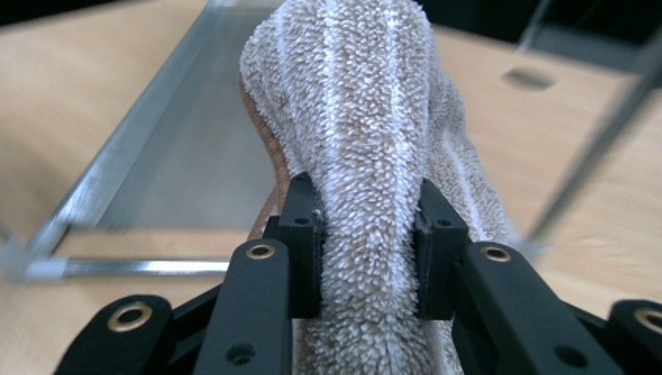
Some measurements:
Q: How far does the point at [358, 122] lie from the point of view of this shot (centimetres)? Number only.
A: 8.8
Q: How far does the towel near [352, 117] lie from the point of view of this shot (centimetres)? Number only.
A: 8.8
Q: How far does the point at [531, 194] lie from the point of view of this shot (centimetres)? Number only.
A: 23.7
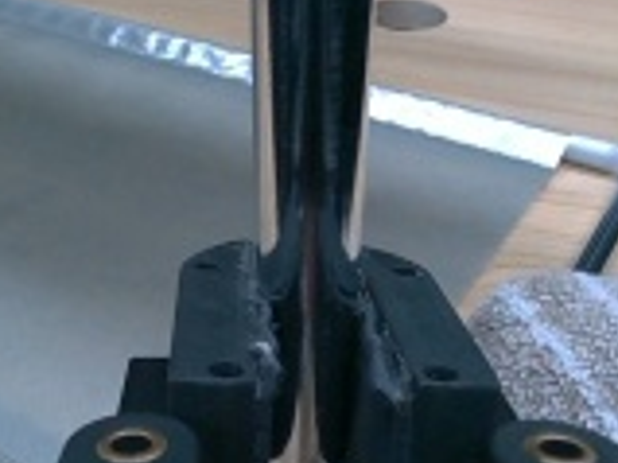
Q: How far does the point at [577, 414] lie from the point of view of this shot (centimetres)? Number only.
A: 14.7
Q: How far does the point at [518, 17] lie from the point of view of this shot (centimetres)? Number only.
A: 47.9
Q: How far does the point at [480, 426] lie from the point of view of this shot (centimetres)? Number only.
A: 7.5
